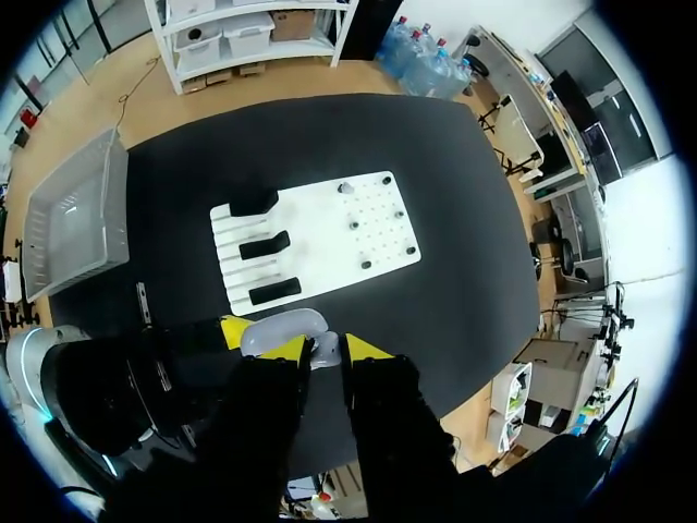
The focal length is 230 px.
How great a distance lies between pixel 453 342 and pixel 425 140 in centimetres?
40.0

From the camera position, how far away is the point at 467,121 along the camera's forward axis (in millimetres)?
460

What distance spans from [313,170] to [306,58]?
5.440 ft

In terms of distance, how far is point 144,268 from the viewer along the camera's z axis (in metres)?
0.26

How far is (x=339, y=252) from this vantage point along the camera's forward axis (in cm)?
32.6

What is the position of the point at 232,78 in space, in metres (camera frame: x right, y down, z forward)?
(-0.703, -1.209, 1.127)

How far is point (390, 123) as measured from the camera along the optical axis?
1.288 ft

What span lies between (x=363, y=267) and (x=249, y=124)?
304 millimetres

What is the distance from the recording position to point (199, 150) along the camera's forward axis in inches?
12.03

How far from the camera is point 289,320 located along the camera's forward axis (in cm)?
11.2

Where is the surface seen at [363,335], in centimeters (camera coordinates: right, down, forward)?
(4.2, 11.9, 32.4)

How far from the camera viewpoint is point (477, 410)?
1.07m

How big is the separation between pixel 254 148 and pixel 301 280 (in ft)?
0.73

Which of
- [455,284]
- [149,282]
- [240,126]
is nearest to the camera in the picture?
[149,282]

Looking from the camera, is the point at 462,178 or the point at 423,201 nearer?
the point at 423,201

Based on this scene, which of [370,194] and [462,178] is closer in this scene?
[370,194]

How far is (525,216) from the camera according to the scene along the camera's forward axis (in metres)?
1.49

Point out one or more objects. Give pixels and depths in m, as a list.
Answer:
- small pale earbud (325,350): 0.106 m
